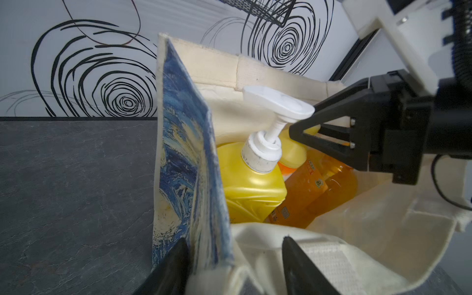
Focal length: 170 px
<question>Tell me whether the orange bottle at (327, 188) is left or right of the end effector. Answer in JSON.</question>
<answer>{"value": "right"}</answer>
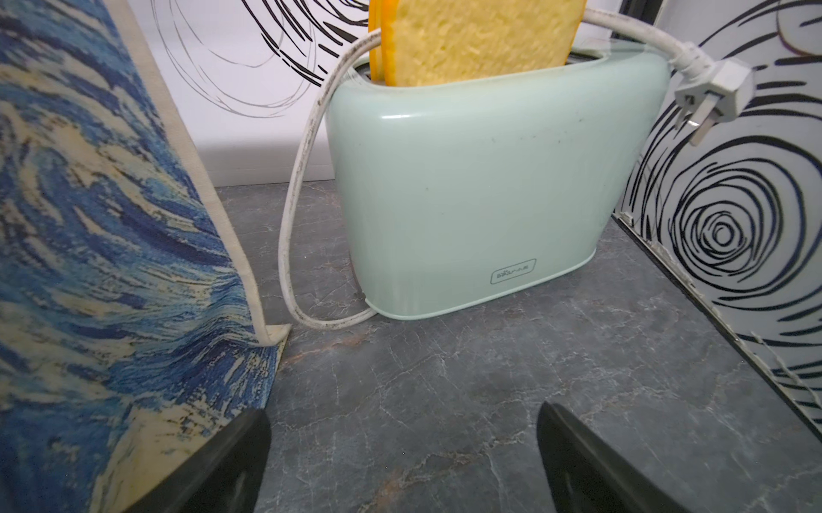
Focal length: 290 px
<question>Tell me whether the mint toaster at (467, 200) is left or right of the end effector. Answer in JSON.</question>
<answer>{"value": "right"}</answer>
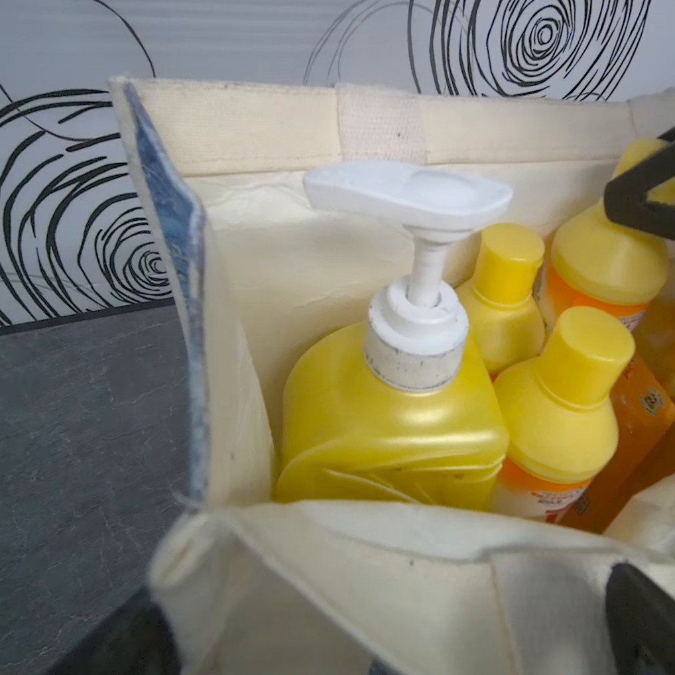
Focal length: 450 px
<question>Tell me whether the small yellow bottle at (607, 264) is left or right of the end effector. Answer in JSON.</question>
<answer>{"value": "right"}</answer>
